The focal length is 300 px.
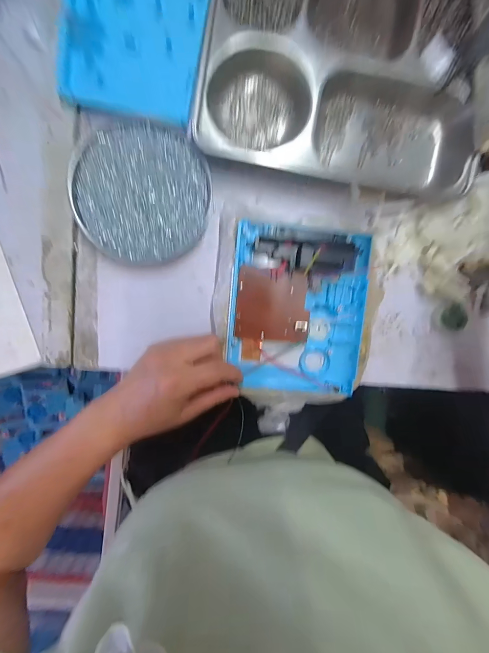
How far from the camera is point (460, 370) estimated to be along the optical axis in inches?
14.24

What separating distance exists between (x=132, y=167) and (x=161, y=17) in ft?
0.452

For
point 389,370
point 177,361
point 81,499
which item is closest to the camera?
point 177,361

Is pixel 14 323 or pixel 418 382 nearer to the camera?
pixel 14 323

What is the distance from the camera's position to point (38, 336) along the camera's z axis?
0.320 metres

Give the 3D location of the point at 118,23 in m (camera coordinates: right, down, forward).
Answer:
(-0.120, -0.288, 0.284)

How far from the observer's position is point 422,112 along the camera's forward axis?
319 mm

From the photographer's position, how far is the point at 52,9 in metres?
0.283

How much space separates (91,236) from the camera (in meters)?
0.298

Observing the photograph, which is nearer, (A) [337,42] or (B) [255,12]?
(B) [255,12]

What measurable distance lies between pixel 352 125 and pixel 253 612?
425 millimetres

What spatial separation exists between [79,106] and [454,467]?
1.114 metres

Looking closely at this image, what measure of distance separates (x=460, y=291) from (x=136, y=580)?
40.1 centimetres

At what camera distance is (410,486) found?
0.761 meters

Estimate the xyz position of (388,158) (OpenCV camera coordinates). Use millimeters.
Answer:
(158, -183, 325)

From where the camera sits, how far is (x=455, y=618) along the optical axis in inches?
6.36

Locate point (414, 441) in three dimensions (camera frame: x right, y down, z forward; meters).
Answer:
(0.545, 0.369, 0.952)

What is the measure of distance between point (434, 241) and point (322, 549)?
12.21 inches

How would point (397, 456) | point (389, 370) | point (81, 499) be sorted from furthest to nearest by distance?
point (397, 456) > point (81, 499) > point (389, 370)

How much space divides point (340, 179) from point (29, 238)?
332 mm

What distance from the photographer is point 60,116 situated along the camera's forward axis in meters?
0.299

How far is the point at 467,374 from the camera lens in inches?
14.28

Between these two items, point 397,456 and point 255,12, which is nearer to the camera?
point 255,12
